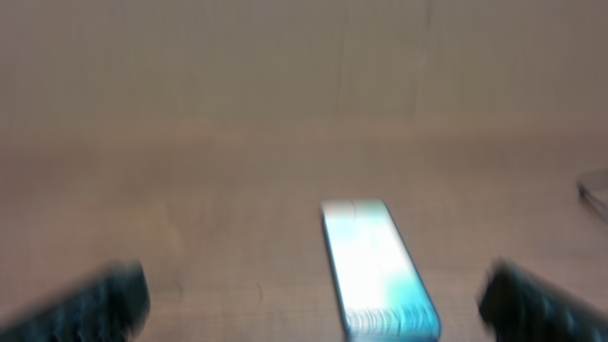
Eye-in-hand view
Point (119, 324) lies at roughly 8.5 cm from the camera.
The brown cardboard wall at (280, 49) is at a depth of 56.3 cm.
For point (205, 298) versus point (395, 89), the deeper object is point (395, 89).
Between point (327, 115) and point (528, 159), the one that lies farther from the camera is point (327, 115).
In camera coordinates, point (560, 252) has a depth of 35.2 cm.
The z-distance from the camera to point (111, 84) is 55.3 cm.
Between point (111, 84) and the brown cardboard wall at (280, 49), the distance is 28.4 cm.
